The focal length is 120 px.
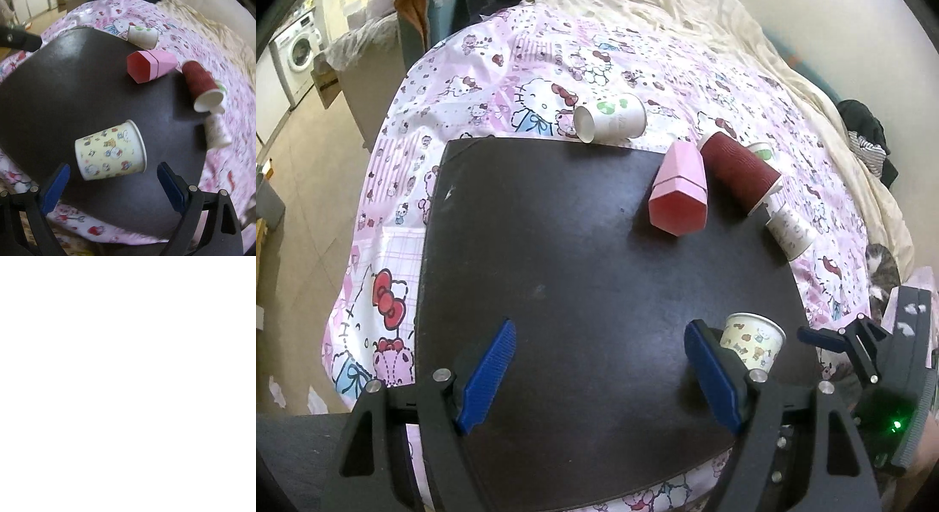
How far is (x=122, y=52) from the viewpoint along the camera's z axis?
0.874ft

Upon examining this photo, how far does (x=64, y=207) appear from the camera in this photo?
142mm

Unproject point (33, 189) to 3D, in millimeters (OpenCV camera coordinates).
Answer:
(-63, 42, 56)

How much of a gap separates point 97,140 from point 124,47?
0.900 ft

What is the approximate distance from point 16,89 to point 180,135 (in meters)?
0.359

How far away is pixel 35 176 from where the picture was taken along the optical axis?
0.138 m

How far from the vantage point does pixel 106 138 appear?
129 millimetres

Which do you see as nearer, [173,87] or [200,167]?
[200,167]

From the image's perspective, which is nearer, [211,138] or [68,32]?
[211,138]

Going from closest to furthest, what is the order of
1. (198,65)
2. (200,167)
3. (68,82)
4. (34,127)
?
1. (34,127)
2. (68,82)
3. (200,167)
4. (198,65)

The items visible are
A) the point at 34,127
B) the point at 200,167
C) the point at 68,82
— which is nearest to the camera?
the point at 34,127

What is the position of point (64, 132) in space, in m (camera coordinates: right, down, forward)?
(-0.102, 0.007, 0.176)

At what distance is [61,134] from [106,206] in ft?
0.449

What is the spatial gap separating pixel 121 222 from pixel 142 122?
181 mm

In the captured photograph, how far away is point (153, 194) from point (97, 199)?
3.68 inches

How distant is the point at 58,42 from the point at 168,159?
391 mm

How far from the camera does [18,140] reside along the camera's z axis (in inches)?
5.62

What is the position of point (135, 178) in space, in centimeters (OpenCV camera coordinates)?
(1.4, 8.2, 18.4)

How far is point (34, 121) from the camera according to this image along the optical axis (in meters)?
0.163

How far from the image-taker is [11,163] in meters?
0.126

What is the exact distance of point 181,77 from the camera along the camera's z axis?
0.294 meters

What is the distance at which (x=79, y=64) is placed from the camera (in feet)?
0.729
